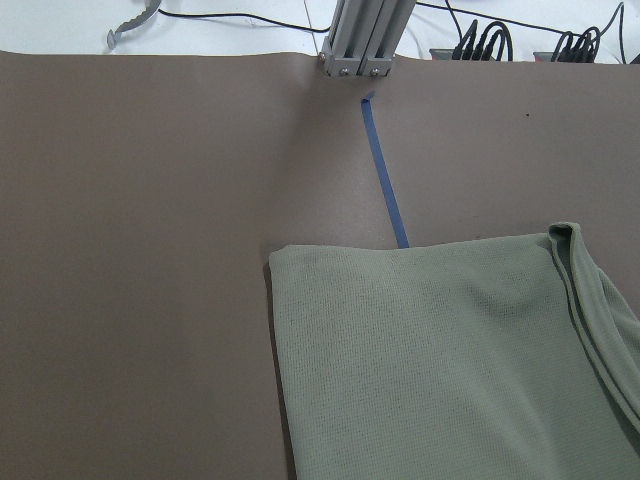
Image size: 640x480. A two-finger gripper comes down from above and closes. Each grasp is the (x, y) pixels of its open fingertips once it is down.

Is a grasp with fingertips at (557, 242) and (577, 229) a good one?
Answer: Yes

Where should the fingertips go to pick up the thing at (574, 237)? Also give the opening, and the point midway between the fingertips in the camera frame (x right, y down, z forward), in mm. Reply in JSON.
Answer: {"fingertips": [[538, 239], [585, 224]], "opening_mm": 59, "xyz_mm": [225, -10, 433]}

